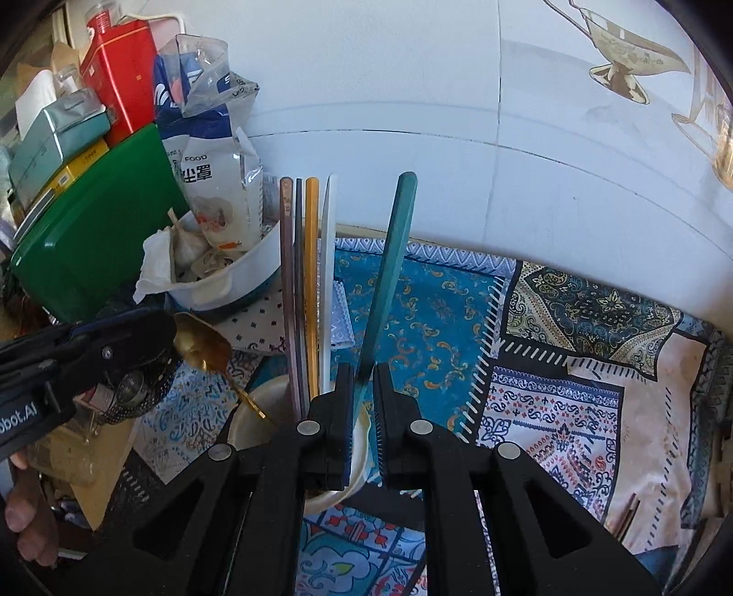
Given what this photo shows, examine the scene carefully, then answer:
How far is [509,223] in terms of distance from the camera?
0.242m

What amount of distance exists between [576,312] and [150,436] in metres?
0.530

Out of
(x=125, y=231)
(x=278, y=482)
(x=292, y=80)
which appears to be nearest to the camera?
(x=278, y=482)

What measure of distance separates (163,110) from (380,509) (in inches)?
14.81

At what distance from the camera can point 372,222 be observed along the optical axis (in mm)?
326

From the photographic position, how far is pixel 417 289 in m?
0.328

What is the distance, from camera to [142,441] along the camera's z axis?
0.805 ft

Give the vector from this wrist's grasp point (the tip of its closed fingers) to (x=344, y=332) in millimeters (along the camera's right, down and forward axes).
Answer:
(-15, -7, 157)

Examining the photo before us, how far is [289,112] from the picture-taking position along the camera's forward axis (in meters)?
0.247

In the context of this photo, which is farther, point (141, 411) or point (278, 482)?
point (141, 411)

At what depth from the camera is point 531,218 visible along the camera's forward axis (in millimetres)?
224

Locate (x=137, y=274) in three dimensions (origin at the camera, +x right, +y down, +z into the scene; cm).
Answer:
(-31.5, -4.1, 31.1)

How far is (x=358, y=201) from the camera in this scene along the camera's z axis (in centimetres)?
31.0

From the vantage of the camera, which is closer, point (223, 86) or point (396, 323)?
point (223, 86)

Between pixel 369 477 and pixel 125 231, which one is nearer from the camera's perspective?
pixel 369 477

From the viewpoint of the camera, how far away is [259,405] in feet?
0.574

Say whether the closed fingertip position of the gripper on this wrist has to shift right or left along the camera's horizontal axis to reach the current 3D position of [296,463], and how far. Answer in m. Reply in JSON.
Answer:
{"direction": "left", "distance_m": 0.017}

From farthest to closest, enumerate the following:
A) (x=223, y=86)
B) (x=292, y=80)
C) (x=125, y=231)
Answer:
1. (x=125, y=231)
2. (x=292, y=80)
3. (x=223, y=86)

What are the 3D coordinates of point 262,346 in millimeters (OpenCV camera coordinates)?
(-105, 47, 295)

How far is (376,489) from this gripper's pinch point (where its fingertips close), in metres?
0.145

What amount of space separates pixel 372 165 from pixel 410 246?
94mm

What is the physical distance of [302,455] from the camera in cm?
6.9

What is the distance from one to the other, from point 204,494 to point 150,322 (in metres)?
0.080

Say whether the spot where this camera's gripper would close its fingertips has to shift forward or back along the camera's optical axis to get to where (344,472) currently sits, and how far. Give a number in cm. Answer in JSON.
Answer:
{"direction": "back", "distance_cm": 6.2}

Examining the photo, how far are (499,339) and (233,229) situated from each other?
0.288 meters

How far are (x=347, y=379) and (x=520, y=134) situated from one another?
0.224 meters

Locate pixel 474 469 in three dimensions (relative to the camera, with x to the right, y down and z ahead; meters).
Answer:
(0.031, 0.045, 0.062)
